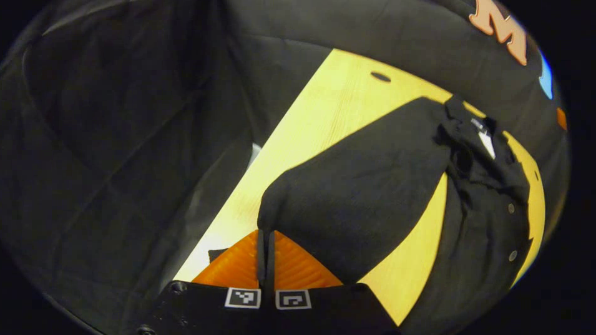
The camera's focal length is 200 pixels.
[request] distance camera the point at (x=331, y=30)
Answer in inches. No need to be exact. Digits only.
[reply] 18
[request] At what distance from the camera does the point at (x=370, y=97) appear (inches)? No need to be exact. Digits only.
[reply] 12
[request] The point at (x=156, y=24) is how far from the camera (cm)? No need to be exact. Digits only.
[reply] 23
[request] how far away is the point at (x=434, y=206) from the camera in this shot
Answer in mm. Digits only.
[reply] 192
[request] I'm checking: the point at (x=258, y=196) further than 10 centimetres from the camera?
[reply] Yes
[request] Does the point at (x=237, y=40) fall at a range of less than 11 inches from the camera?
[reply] No
